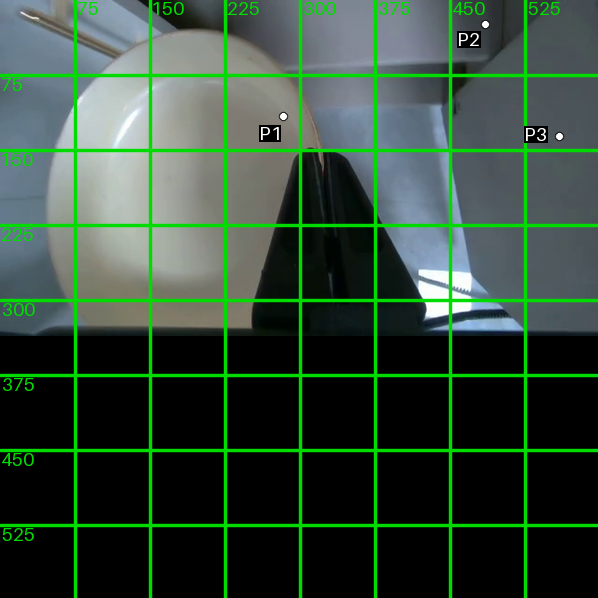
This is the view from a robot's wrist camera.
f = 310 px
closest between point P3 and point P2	Point P3.
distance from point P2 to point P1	40.9 cm.
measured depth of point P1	16.1 cm.
